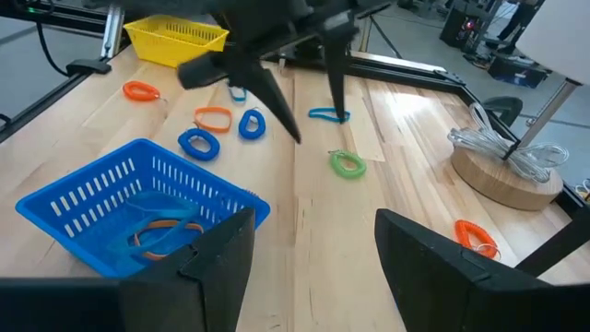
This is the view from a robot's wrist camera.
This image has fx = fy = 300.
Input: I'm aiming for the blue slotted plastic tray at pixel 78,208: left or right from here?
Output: left
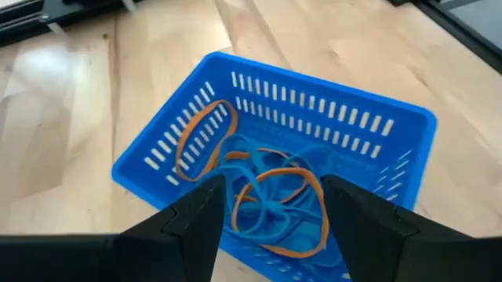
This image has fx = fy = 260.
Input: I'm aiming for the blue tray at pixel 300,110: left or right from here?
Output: right
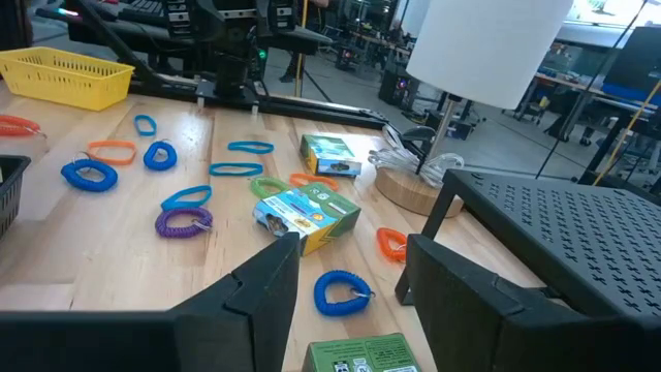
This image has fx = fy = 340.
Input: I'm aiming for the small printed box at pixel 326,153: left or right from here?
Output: left
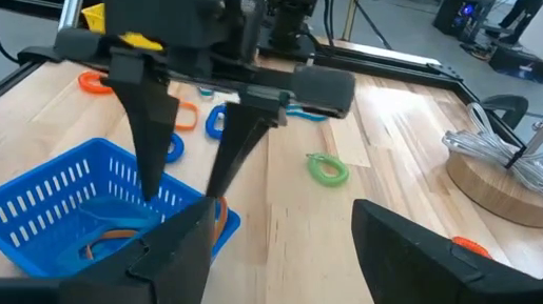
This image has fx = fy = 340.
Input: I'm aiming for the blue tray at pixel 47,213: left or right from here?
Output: left
